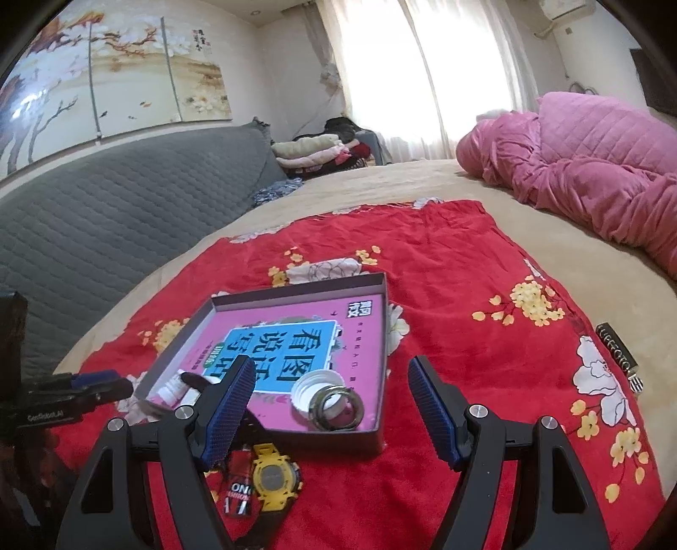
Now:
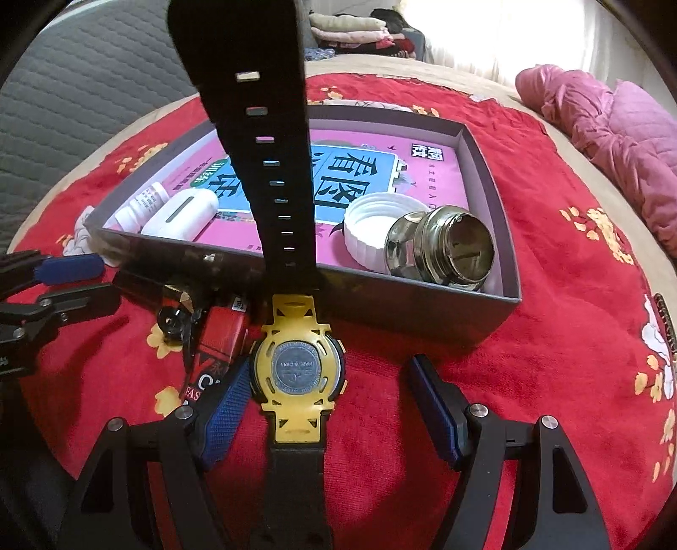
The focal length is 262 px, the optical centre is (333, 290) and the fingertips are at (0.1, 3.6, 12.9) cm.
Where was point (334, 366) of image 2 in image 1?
[291, 475]
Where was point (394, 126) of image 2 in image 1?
[336, 291]
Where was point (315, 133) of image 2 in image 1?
[281, 311]
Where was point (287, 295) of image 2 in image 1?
[260, 444]
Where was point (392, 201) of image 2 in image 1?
[320, 376]
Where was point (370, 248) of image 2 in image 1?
[304, 412]
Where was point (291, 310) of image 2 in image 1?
[264, 451]
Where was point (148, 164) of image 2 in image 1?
[171, 347]
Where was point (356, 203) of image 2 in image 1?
[298, 383]
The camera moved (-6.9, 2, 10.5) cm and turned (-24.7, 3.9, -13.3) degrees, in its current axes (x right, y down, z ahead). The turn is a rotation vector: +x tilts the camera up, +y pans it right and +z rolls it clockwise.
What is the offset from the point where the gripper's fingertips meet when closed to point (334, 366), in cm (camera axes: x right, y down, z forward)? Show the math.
Same point in image 1: (291, 475)
Lens distortion: too large to triangulate
Depth ≈ 10.3 cm
Right of the camera = (x - centre x) × depth / focal length = (334 - 333) × 10.3 / 262 = 0.0 cm
Down from the camera = (y - centre y) × depth / focal length = (366 - 290) × 10.3 / 262 = 3.0 cm
From the fingertips = (right, down, depth) - fingertips = (0.0, 3.0, 10.3) - (0.1, 3.6, 12.9) = (-0.1, -0.6, -2.6) cm
Is that point where the fingertips would close? maybe
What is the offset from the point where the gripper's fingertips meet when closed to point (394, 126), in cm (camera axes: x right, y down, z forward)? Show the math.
Same point in image 1: (336, 291)
Lens distortion: too large to triangulate
Depth ≈ 23.4 cm
Right of the camera ≈ 6.5 cm
Down from the camera ≈ -17.4 cm
From the fingertips = (right, down, depth) - fingertips = (6.5, -17.4, 23.4) - (0.1, 3.6, 12.9) = (6.4, -21.0, 10.5) cm
Is that point where the fingertips would close? no
